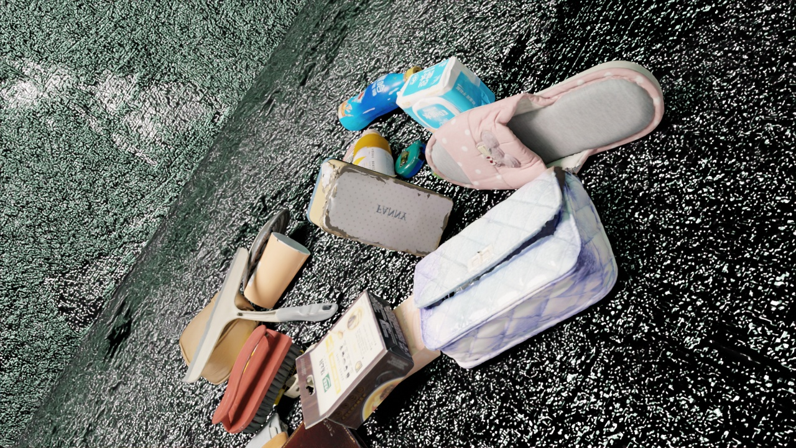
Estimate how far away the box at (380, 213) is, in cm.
69.9
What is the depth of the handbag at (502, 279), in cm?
54.6
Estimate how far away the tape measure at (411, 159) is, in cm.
89.1
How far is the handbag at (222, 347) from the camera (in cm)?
102.2
